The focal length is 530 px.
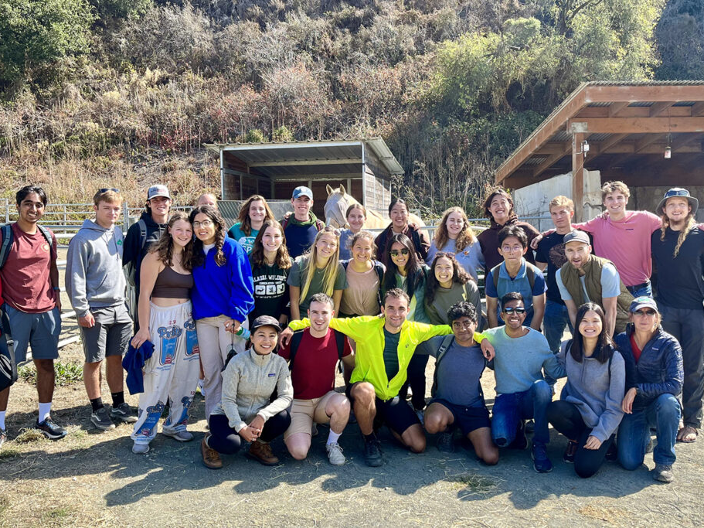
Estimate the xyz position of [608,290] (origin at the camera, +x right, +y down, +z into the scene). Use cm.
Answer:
(190, 19, 392)

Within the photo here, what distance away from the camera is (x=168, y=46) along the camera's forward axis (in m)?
34.3

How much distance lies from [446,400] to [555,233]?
1.91m

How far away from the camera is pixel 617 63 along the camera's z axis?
24128 millimetres

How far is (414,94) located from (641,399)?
2534 centimetres

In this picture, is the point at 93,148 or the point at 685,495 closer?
the point at 685,495

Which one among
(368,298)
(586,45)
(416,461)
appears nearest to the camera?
(416,461)

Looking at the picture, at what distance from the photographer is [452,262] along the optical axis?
423 centimetres

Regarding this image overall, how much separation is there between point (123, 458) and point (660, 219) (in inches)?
179

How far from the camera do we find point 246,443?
3892 mm

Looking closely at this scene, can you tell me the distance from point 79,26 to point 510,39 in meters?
24.8

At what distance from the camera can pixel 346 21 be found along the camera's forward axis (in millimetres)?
34500

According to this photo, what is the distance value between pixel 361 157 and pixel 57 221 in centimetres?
1041

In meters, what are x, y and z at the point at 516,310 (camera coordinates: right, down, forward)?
(1.18, 0.33, 3.79)

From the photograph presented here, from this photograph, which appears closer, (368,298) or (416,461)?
(416,461)

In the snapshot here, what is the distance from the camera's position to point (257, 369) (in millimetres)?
3631

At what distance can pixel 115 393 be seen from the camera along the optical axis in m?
4.38

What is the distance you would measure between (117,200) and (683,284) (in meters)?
4.47

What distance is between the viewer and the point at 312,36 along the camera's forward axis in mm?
33185

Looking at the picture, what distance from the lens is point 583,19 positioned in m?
25.4

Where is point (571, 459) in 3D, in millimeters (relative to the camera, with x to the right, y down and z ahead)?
(1484, 1323, 3588)

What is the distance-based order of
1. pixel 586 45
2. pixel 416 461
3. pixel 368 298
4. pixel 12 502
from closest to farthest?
pixel 12 502
pixel 416 461
pixel 368 298
pixel 586 45
